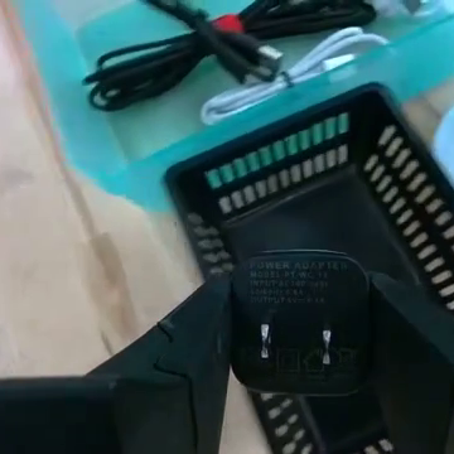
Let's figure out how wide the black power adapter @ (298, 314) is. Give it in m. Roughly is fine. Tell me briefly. Width-wise, the black power adapter @ (298, 314) comes in at 0.03 metres.
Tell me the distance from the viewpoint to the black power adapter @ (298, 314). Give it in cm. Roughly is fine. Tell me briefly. The black power adapter @ (298, 314) is at a depth of 9 centimetres.
